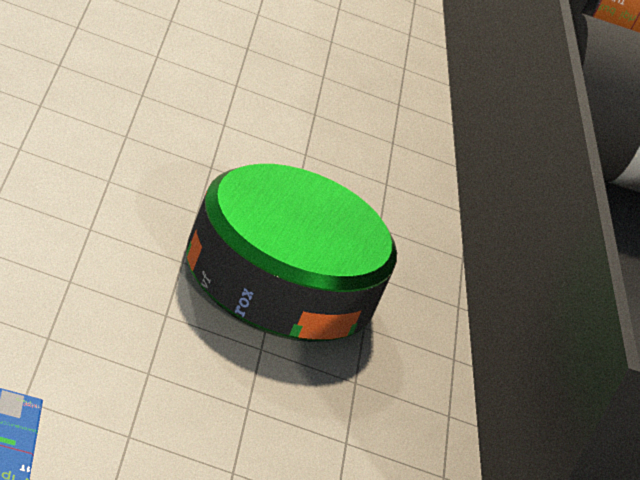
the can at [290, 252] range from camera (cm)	83.8
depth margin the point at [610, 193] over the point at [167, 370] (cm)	23.9
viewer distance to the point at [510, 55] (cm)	97.7
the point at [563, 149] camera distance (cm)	84.3
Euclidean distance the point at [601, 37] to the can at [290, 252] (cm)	24.9
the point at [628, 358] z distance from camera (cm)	69.6
